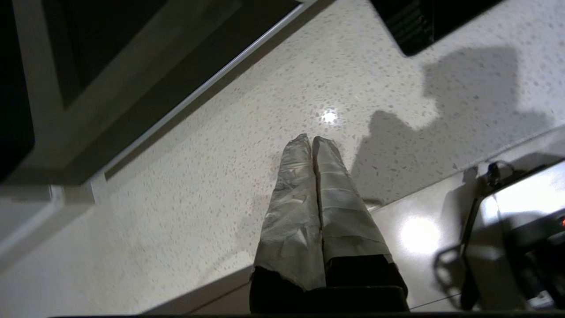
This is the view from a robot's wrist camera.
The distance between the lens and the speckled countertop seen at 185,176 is 14 inches.
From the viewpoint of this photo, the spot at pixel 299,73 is 12 inches away.
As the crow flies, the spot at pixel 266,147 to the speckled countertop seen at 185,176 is 5 inches.
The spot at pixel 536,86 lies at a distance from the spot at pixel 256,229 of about 10 inches.
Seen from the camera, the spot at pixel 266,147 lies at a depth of 12 inches.
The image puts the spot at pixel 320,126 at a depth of 11 inches.
